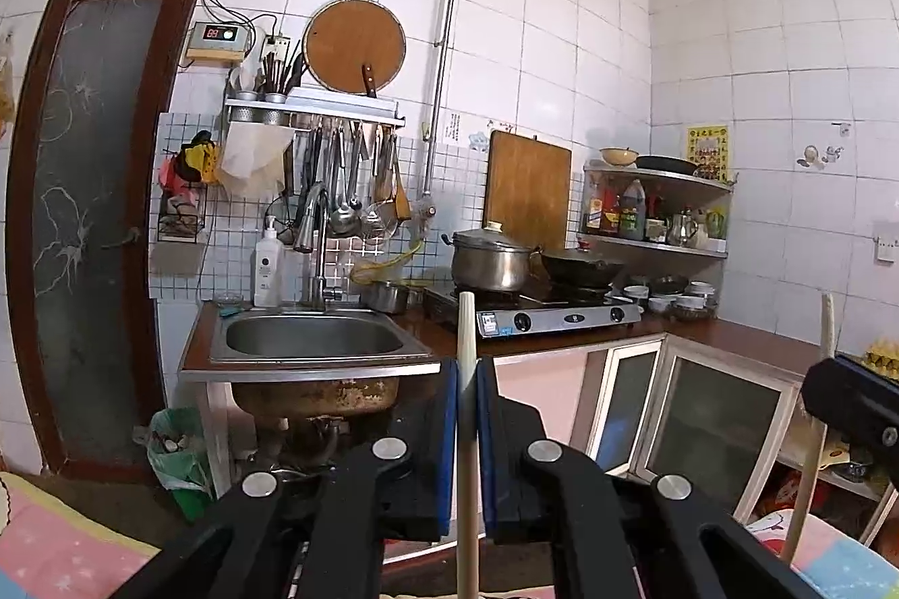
Prompt: Which way should the camera pan to push the steel sink near (311, 337) further from the centre of the view, right or left?
A: right
B: left
Response: A: right

Prompt: If you cut the picture in two and binned the half without the part of the steel sink near (311, 337), which half, left or right, did you bin?
A: right
B: left
Response: A: right

